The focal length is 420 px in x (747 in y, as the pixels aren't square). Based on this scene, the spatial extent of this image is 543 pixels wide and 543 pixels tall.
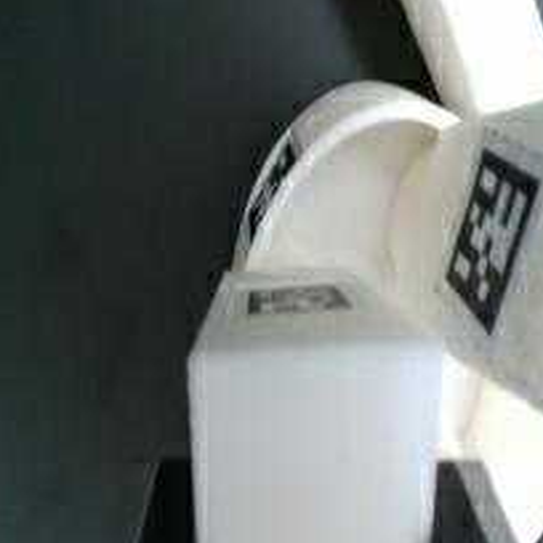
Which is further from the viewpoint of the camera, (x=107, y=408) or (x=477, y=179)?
(x=107, y=408)

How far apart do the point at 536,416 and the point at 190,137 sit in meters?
0.13

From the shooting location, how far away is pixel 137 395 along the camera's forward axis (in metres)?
0.16

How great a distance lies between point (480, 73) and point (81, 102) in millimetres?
122

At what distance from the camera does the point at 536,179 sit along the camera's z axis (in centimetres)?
10.3

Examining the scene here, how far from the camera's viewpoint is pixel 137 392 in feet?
0.52

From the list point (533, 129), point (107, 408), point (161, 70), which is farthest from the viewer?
point (107, 408)

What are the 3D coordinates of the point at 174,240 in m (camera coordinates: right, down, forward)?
(-0.034, -0.006, 0.148)

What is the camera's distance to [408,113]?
0.423 ft

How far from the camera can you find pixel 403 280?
15.1cm

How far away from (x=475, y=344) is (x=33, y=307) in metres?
0.14

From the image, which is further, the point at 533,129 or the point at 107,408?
the point at 107,408

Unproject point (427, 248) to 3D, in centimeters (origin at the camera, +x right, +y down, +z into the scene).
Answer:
(5.2, -0.4, 14.1)

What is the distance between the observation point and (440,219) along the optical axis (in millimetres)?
136

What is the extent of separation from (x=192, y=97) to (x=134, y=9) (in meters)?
0.02

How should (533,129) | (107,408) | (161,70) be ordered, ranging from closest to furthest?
(533,129) < (161,70) < (107,408)

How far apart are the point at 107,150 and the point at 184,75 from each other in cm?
2.9

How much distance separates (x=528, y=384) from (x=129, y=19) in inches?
4.90

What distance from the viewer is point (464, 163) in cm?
12.9

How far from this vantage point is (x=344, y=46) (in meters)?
0.14

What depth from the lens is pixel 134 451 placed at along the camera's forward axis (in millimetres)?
162

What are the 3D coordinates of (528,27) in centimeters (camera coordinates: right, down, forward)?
(7.1, -3.8, 11.6)
